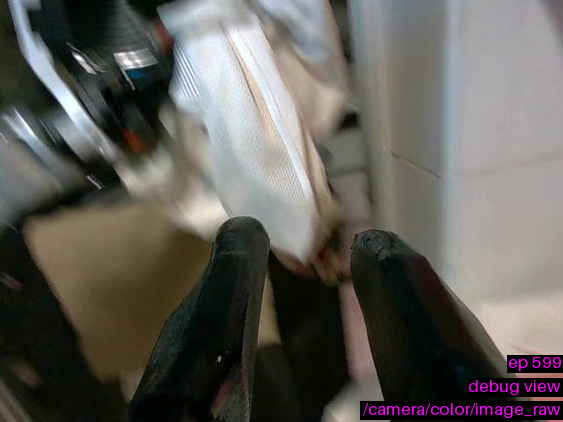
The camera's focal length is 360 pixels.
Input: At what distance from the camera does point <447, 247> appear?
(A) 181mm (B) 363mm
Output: (B) 363mm
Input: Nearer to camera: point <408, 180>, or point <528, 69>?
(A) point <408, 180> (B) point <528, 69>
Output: (B) point <528, 69>
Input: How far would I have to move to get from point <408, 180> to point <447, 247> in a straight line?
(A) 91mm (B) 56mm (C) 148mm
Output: (A) 91mm
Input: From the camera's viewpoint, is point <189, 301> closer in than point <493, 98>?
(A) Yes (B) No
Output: (A) Yes
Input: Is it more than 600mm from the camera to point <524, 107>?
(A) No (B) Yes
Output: (A) No
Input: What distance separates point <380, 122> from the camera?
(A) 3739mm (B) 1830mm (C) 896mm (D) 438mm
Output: (D) 438mm
